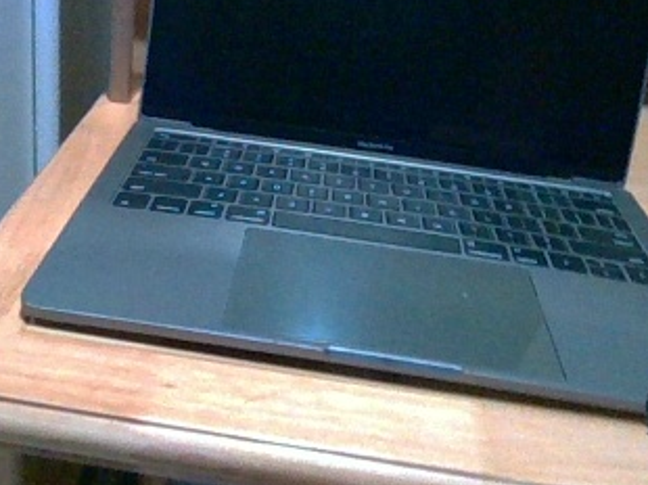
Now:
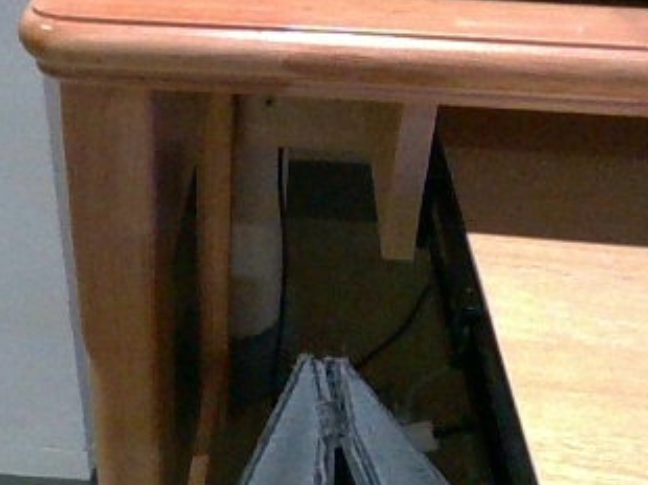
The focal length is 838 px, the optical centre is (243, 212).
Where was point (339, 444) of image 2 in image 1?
on the gripper
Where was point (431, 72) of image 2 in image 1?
[275, 480]
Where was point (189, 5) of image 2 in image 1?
[53, 371]
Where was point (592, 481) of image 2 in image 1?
out of view
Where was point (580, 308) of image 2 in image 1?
out of view
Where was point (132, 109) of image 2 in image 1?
out of view
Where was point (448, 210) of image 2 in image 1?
out of view
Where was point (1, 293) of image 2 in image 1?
out of view
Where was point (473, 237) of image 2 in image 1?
out of view
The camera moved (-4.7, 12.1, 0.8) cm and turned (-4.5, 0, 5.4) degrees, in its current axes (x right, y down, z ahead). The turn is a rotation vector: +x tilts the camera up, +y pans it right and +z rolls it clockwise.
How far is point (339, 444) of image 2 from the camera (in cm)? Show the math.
In image 1: it moves with the camera, so can't triangulate
Estimated depth ≈ 8.2 cm
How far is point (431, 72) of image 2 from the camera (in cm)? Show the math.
In image 1: (275, 480)
Lens distortion: small
Without the rotation = (275, 480) rotated by (4.5, 0, -5.4) degrees = (296, 405)
Shift in y = 405 - 72 = 333 px
Pixels from centre = 405 - 212 = 193 px
Depth = (focal length * move down - pixels from centre * move ahead) / shift = (838 * 12.1 - 193 * 0.8) / 333 = (10139.8 - 154.4) / 333 = 9985.4 / 333 = 30.0 cm
